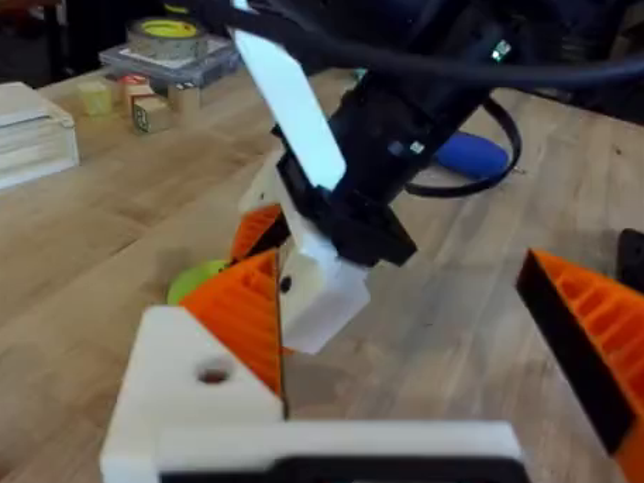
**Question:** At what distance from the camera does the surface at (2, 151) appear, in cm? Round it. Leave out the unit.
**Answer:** 46

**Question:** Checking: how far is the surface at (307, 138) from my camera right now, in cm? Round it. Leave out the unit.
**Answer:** 24

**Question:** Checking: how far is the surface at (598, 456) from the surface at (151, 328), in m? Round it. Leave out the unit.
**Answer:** 0.32

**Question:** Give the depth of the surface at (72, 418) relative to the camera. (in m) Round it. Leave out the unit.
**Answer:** 0.29

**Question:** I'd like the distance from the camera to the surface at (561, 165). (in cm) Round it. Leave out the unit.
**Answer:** 69

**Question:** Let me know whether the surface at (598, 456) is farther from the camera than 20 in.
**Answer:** no

